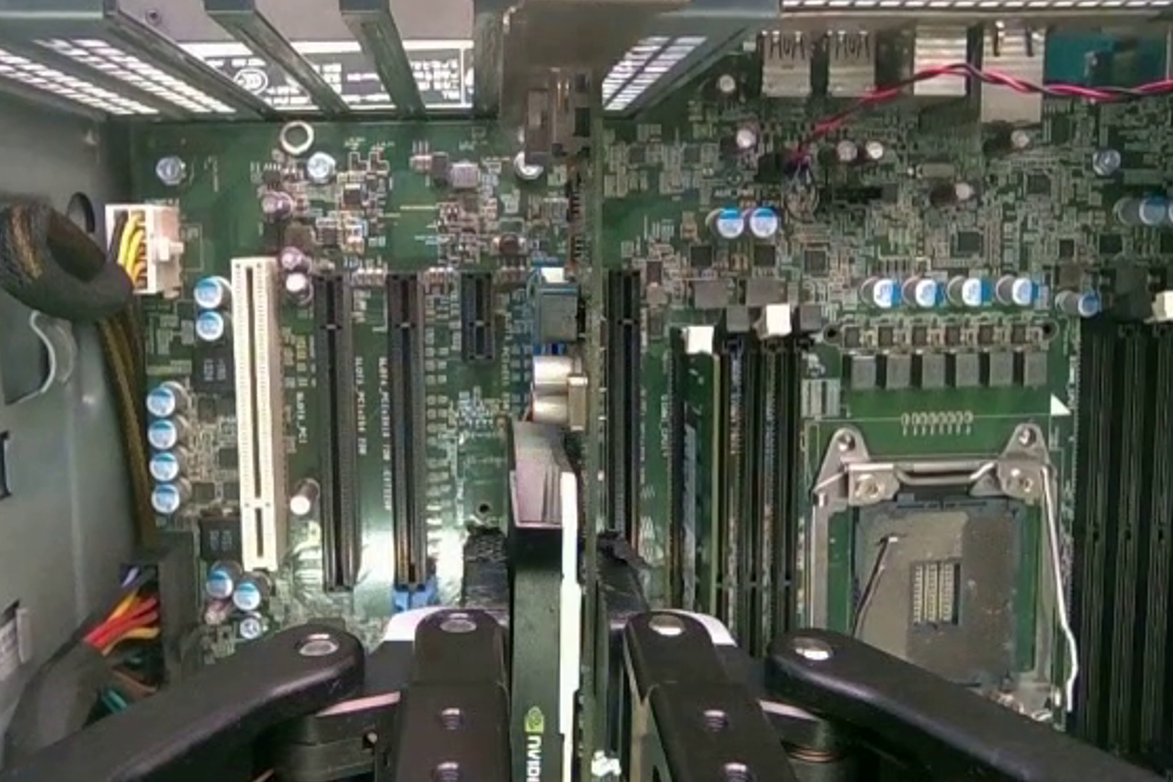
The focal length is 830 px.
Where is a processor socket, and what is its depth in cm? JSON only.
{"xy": [931, 578], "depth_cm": 24.7}
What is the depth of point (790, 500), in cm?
24.4
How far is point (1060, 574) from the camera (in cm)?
24.9
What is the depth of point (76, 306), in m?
0.176
